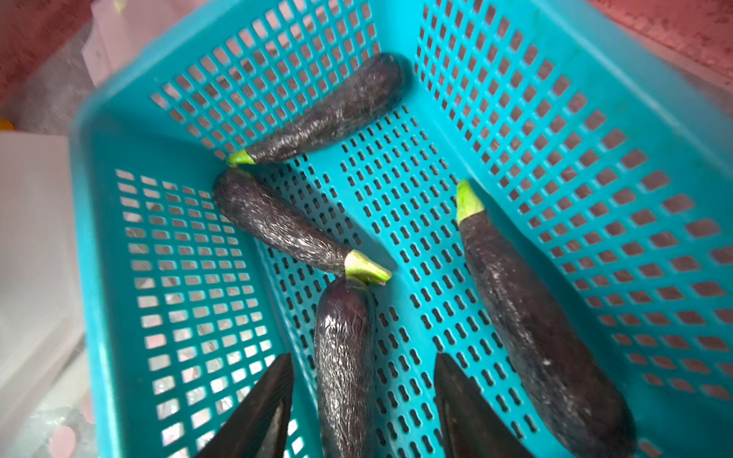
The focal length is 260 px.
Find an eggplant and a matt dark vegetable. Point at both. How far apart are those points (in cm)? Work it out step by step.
Eggplant: at (578, 403), depth: about 12.7 cm
Matt dark vegetable: at (344, 315), depth: about 17.1 cm
Offset in the image plane: about 12.1 cm
Depth offset = 17.1 - 12.7 = 4.4 cm
Distance = sqrt(offset in the image plane^2 + depth offset^2) = sqrt(12.1^2 + 4.4^2) = 12.9 cm
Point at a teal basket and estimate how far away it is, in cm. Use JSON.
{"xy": [540, 108], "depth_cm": 13.6}
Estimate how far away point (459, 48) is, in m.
0.167
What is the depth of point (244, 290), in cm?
20.4
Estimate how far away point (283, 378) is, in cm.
9.2
